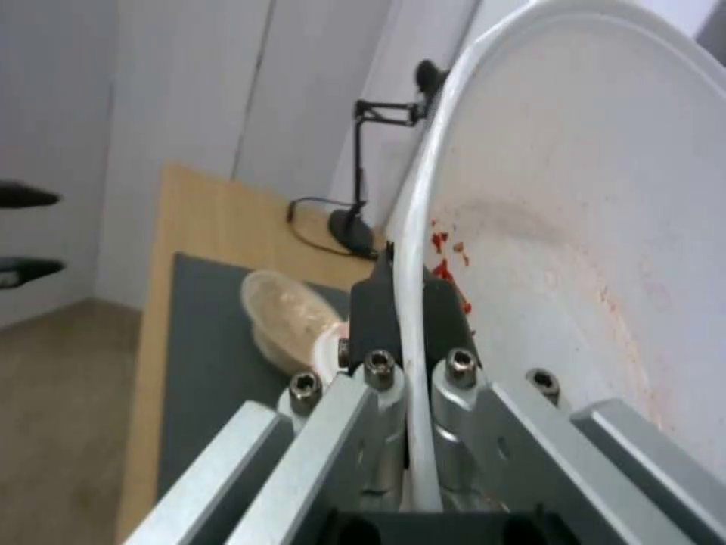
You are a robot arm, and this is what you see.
Prompt: Say the depth of pixel <146, 129>. [centimetres]
Response: approximately 118.7 cm

Prompt: Say the depth of pixel <83, 76>. [centimetres]
Response: approximately 105.3 cm

Prompt: Say the depth of pixel <236, 243>. [centimetres]
Response: approximately 83.2 cm

Prompt: Say the depth of pixel <241, 356>. [centimetres]
Response: approximately 63.4 cm

Prompt: Say the depth of pixel <107, 344>. [centimetres]
Response: approximately 139.6 cm

Prompt: Say the depth of pixel <202, 104>. [centimetres]
Response: approximately 121.6 cm

Prompt: i need the depth for pixel <158, 129>
[centimetres]
Response: approximately 120.0 cm

Prompt: In the actual world, pixel <241, 356> is how far from pixel <236, 243>? [centimetres]
Response: approximately 26.5 cm

